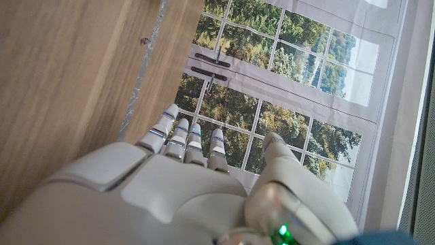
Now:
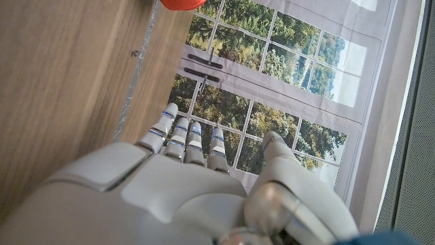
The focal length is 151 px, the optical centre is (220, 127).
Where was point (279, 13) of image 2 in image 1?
[286, 11]
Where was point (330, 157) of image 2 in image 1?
[344, 159]
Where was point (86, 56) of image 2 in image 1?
[94, 32]
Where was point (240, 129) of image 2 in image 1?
[249, 129]
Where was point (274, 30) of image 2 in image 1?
[283, 29]
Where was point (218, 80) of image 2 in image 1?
[225, 79]
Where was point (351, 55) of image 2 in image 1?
[362, 53]
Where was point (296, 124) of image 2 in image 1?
[306, 124]
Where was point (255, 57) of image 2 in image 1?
[264, 56]
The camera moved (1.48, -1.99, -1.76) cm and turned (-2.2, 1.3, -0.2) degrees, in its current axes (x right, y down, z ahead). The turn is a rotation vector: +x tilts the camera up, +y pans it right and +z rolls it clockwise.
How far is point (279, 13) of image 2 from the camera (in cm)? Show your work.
Same point in image 1: (286, 11)
Lens distortion: small, but non-square pixels can throw off triangulation
Estimated depth ~ 57.1 cm
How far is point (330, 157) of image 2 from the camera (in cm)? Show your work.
Same point in image 1: (344, 159)
Lens distortion: small
Without the rotation = (344, 159) rotated by (2.2, -1.3, 0.2) degrees = (337, 153)
Disparity in x = 337 - 330 = 7 px, too small to triangulate
Estimated depth ~ 57.8 cm
